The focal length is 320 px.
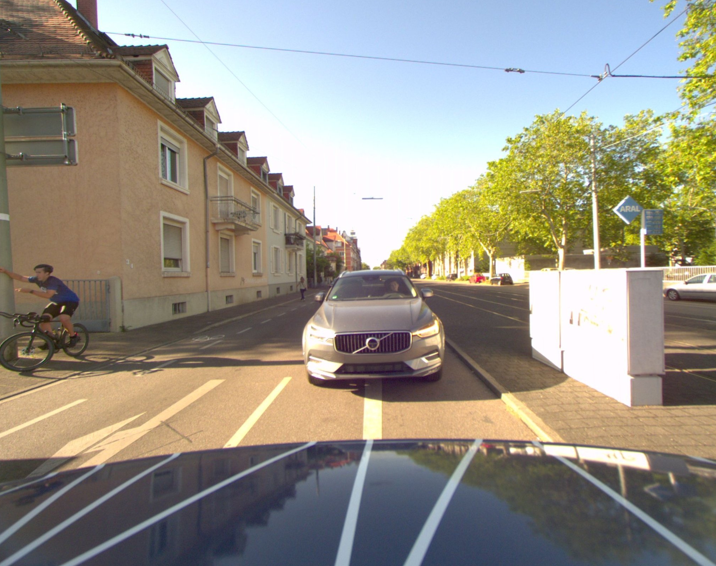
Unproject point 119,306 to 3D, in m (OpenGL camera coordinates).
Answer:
(-6.75, -0.67, -9.47)

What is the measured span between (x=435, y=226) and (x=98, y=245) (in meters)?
59.8

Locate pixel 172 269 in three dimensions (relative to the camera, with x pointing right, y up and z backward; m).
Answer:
(-7.05, 0.54, -12.62)

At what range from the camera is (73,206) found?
9511 mm

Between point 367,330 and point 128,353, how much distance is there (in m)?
6.75

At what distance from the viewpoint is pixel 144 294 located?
1050cm

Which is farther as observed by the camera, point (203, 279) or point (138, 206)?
point (203, 279)

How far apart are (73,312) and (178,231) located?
656 centimetres

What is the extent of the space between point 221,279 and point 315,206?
24837mm

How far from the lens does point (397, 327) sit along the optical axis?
406 cm

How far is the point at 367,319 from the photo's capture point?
4441mm

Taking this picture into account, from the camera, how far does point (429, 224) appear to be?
7363 cm

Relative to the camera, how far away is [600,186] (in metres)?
29.3

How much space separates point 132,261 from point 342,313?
8.35 meters

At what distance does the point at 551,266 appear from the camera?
1670 inches

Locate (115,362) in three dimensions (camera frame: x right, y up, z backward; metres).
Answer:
(-5.11, -1.68, -7.05)

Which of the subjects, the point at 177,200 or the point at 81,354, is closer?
the point at 81,354

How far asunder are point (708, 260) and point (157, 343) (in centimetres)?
3570

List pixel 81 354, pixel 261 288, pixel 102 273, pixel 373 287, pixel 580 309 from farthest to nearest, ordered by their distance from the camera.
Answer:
pixel 261 288
pixel 102 273
pixel 81 354
pixel 373 287
pixel 580 309

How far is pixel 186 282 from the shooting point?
42.1ft

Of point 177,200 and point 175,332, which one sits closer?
point 175,332

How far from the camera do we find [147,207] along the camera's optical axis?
10742 mm

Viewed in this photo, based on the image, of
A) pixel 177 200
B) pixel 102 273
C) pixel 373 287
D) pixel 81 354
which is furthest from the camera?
pixel 177 200
